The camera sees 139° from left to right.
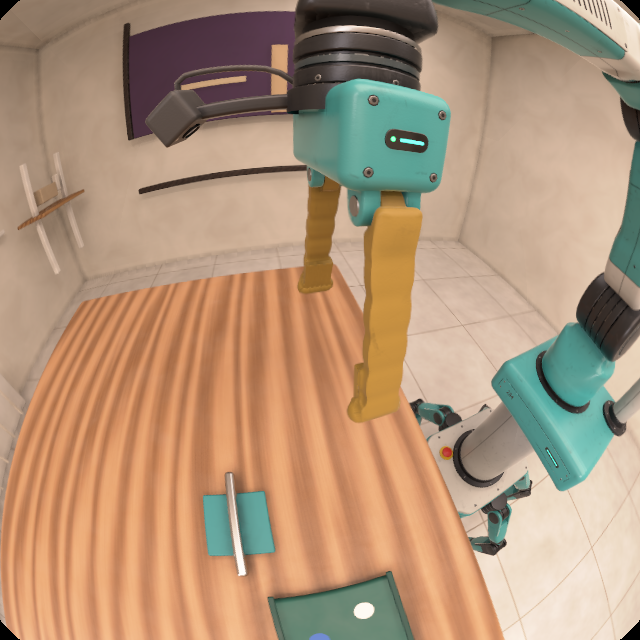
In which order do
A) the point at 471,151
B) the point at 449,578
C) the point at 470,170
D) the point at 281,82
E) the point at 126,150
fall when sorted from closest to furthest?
the point at 449,578
the point at 281,82
the point at 126,150
the point at 471,151
the point at 470,170

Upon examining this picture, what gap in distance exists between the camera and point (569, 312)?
1.556 meters

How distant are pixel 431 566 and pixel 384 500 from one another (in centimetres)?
12.4

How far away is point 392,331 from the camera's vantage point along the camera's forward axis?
0.406 ft

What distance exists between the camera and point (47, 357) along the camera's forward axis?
1.310 meters

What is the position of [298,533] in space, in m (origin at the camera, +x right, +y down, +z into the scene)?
(-0.028, 0.274, 0.262)

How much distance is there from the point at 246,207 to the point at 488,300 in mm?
2329

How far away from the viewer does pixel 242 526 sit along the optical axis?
258 mm

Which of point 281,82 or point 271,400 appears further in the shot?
point 281,82

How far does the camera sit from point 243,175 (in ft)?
6.542

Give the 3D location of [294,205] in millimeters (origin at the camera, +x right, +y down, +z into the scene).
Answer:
(-237, -1064, 2295)

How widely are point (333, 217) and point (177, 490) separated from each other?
401 millimetres

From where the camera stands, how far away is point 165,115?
0.273 ft

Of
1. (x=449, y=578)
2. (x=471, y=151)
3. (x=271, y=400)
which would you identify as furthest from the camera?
(x=471, y=151)

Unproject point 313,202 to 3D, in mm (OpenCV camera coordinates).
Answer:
(-5, -85, 178)

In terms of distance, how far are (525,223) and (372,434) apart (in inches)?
104.61

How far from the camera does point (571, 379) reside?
12.07 inches

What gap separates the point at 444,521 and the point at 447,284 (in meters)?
2.205

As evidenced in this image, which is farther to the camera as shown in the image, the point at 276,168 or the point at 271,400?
the point at 276,168

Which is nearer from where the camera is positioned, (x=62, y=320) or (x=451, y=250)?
(x=62, y=320)

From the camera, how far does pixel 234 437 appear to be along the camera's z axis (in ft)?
1.193

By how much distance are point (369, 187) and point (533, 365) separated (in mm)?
530

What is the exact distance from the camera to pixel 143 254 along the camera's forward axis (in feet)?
7.182
